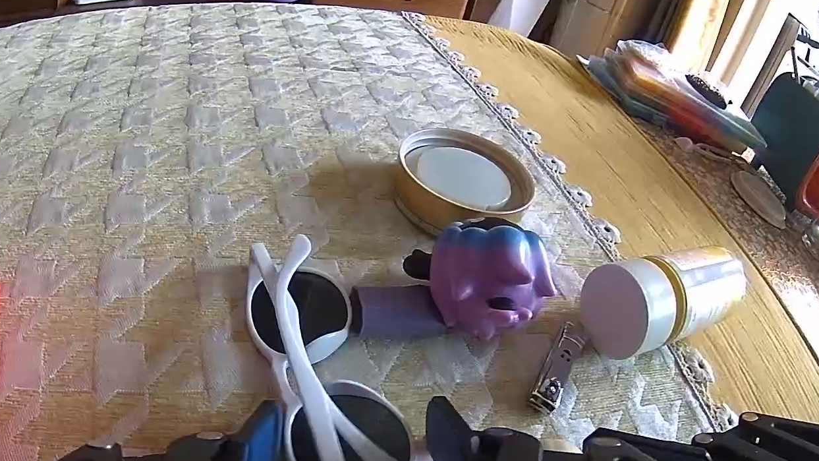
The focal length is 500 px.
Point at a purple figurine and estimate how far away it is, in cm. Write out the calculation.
Pixel: (489, 278)
Opposite edges: (353, 317), (547, 257)
Size in pixels = √((547 - 353)² + (317 - 257)²) = 203 px
Actual size ≈ 7.9 cm
Distance from the camera = focal length · actual size / size in pixels = 500 · 7.9 / 203 = 19.5 cm
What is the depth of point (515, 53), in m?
0.471
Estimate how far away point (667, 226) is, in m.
0.306
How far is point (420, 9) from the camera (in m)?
1.378
